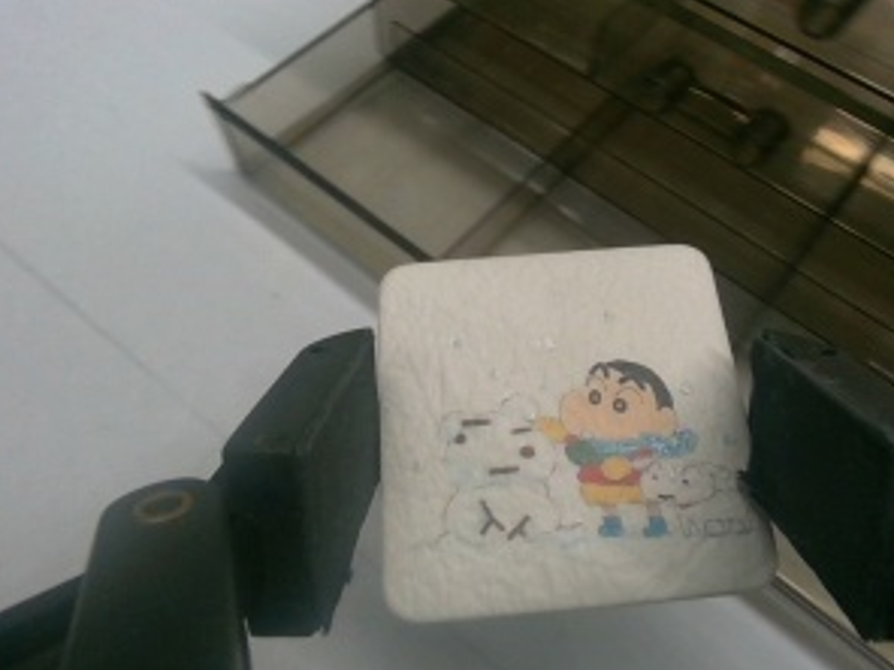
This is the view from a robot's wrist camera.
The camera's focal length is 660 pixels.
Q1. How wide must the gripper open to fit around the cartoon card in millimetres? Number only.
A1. 48

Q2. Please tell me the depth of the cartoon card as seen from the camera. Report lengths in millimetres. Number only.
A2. 86

